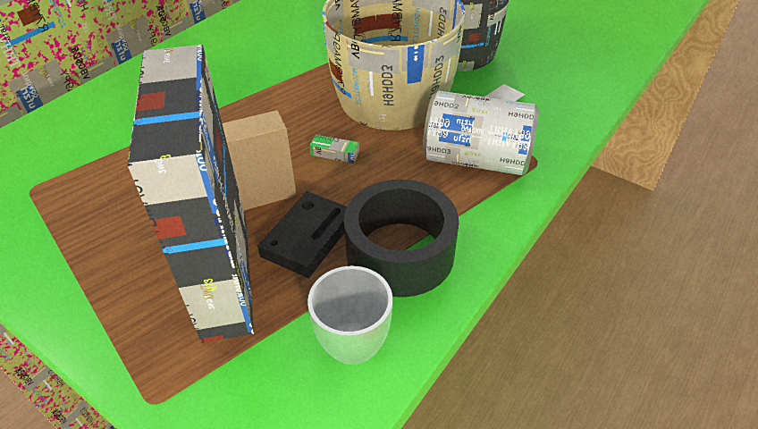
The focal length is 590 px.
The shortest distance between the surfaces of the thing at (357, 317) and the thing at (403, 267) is 2.2 centimeters.
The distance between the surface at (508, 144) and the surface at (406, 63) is 13.5 centimeters.
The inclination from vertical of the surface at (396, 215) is 0 degrees.
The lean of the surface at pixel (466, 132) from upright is 34 degrees.
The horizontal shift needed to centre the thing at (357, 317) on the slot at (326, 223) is 12.3 centimeters.
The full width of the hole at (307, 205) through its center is 1.2 centimeters.
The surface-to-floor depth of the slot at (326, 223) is 1.0 centimeters.
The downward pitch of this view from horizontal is 46 degrees.
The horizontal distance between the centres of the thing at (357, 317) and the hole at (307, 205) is 15.2 centimeters.
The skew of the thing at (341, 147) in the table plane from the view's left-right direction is 16 degrees.
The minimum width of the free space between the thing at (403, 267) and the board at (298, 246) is 0.9 centimeters.
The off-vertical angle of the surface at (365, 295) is 8 degrees.
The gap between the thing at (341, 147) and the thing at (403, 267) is 8.6 centimeters.
